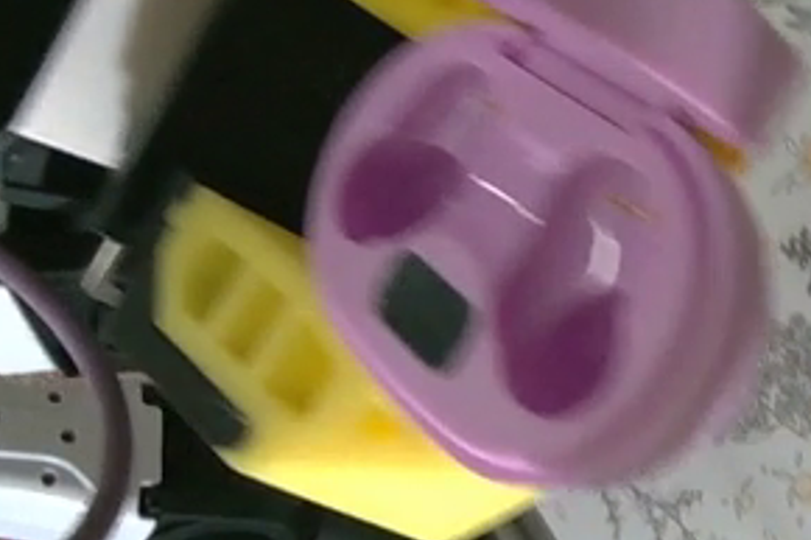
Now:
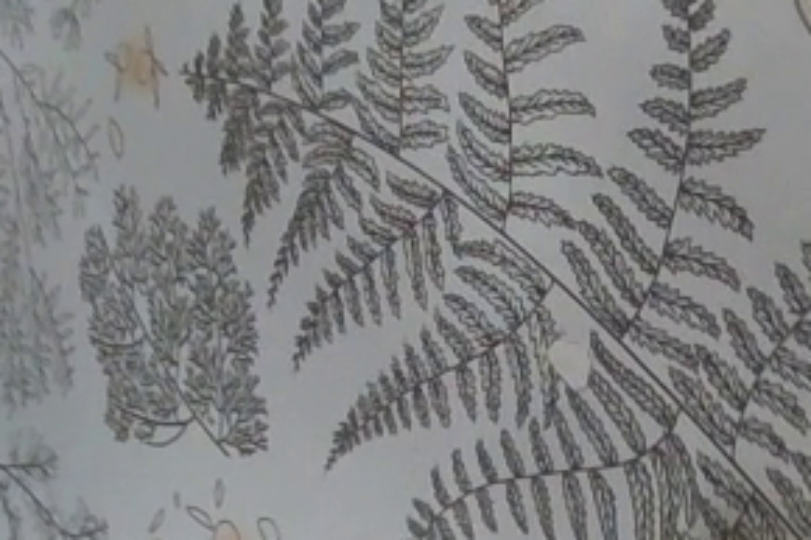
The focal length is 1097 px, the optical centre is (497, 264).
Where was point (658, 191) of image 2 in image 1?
out of view
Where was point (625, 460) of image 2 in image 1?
out of view
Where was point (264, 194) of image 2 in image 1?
out of view
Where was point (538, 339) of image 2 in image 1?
out of view
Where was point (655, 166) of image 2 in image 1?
out of view
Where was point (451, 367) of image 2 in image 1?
out of view
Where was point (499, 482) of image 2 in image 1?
out of view
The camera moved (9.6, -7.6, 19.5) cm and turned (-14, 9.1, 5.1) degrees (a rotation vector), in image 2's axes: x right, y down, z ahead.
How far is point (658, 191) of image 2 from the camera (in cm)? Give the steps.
Same point in image 1: out of view, so can't triangulate
Depth ≈ 13.4 cm
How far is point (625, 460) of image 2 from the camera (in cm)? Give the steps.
Same point in image 1: out of view, so can't triangulate
Depth ≈ 13.7 cm
